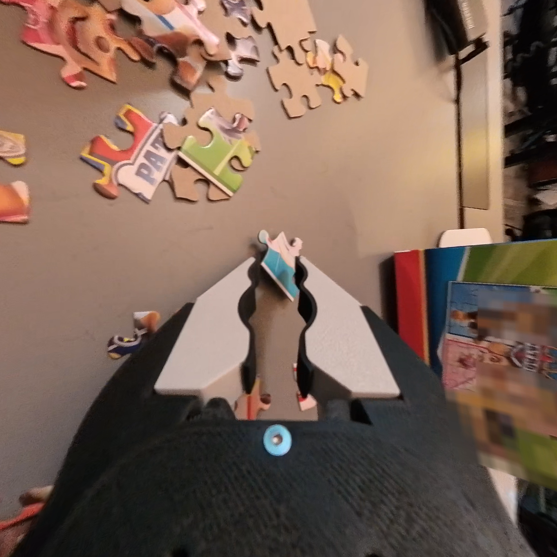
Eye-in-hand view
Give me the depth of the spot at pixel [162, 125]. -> 12.7 centimeters
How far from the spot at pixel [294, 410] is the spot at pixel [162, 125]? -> 20.5 centimeters
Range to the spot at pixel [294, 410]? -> 17.8 centimeters
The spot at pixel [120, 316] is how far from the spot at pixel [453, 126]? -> 42.4 centimeters
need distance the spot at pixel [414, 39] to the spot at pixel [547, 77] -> 168.9 centimeters
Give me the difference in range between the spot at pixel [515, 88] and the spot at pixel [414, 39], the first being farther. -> 110.0 centimeters
